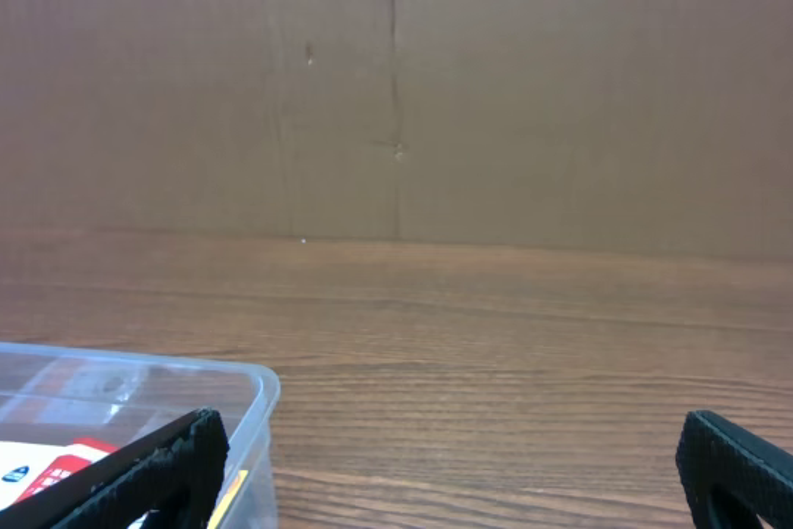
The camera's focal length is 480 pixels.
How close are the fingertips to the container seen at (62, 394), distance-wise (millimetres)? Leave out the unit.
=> 284
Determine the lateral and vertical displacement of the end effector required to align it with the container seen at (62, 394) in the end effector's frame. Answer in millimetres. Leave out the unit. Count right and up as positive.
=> -221, -110
